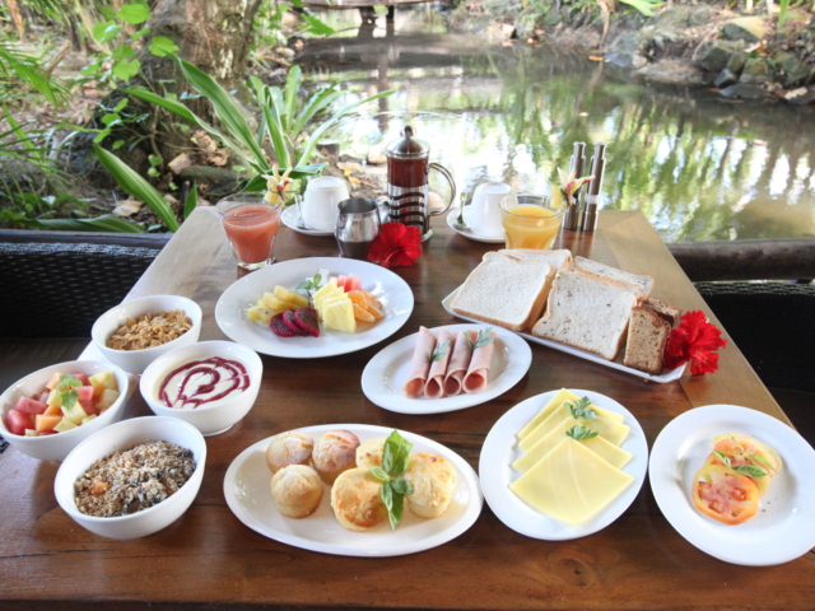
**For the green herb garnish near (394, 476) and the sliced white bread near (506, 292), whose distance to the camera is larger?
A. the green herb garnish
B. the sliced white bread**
B

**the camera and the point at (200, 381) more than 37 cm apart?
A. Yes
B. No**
A

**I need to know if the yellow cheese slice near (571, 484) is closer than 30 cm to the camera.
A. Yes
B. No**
B

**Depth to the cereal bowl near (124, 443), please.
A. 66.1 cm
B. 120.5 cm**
A

